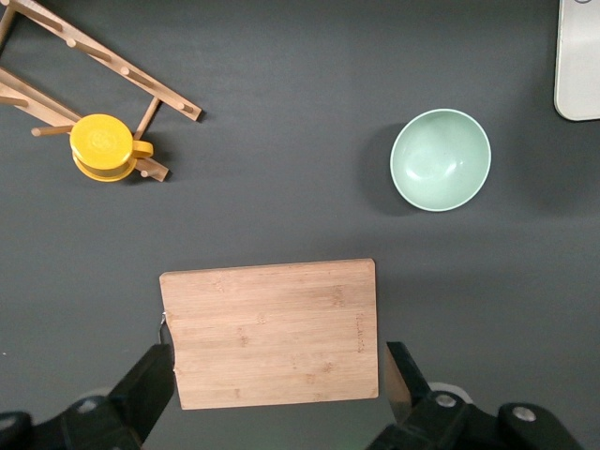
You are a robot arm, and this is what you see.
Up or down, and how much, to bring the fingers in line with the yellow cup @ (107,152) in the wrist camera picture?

up 13.0 cm

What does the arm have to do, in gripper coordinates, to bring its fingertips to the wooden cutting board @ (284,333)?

left 2.0 cm, down 14.0 cm, forward 40.3 cm

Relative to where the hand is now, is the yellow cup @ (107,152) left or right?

left

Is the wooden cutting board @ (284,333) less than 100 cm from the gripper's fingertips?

yes

